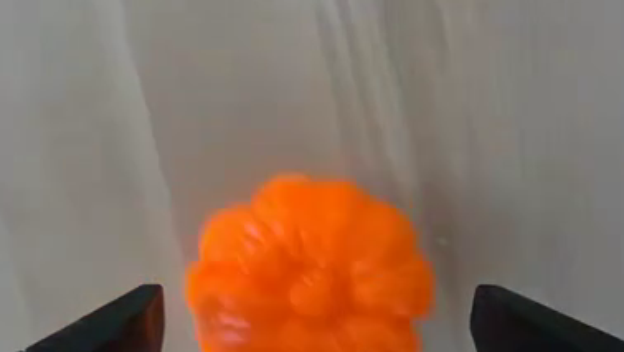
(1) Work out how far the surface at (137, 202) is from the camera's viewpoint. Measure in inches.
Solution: Roughly 5 inches.
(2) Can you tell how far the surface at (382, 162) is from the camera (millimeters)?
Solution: I'd estimate 138 millimeters.
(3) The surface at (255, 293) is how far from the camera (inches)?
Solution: Roughly 4 inches from the viewpoint.
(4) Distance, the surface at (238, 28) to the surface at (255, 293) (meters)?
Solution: I'd say 0.07 meters.
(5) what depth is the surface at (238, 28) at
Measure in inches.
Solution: Around 5 inches.
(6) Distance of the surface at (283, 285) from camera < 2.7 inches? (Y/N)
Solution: N.
